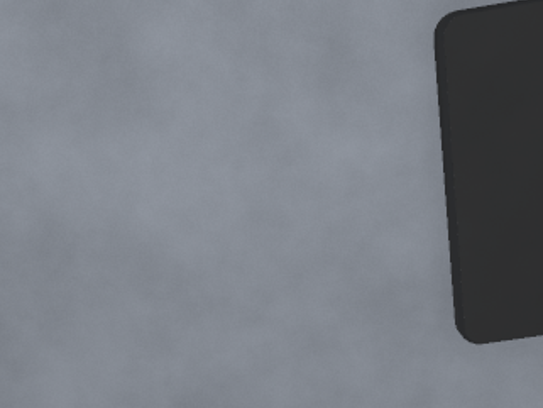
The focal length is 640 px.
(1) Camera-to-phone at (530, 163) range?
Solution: 0.276 metres
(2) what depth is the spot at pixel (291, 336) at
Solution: 0.295 metres
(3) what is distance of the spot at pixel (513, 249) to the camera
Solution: 0.284 metres
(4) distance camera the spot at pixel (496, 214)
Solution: 0.280 metres
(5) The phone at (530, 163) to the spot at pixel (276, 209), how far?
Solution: 0.106 metres
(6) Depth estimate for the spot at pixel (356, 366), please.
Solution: 0.301 metres
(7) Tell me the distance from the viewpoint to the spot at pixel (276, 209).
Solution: 0.281 metres
